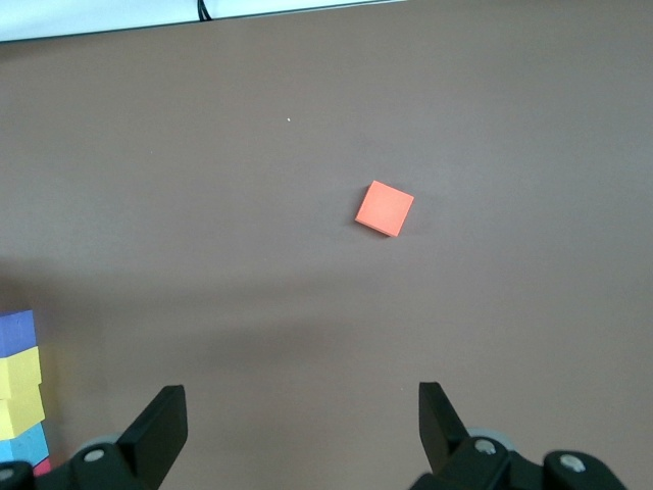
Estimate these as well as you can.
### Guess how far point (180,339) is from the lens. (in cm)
62.3cm

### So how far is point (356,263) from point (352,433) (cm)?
26.9cm

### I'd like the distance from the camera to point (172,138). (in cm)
61.2cm

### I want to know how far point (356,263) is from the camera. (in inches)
24.1in

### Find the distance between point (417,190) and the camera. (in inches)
23.8in

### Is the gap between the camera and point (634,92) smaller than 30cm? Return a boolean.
false

